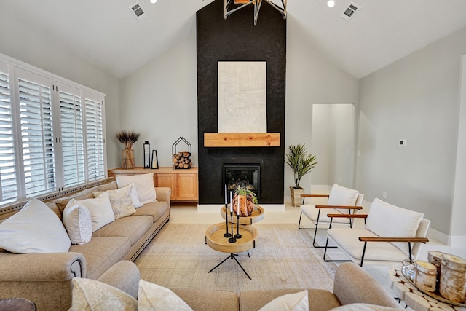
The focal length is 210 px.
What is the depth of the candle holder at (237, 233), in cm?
246.2
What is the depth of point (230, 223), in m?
2.473
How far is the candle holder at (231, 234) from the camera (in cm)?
234.6
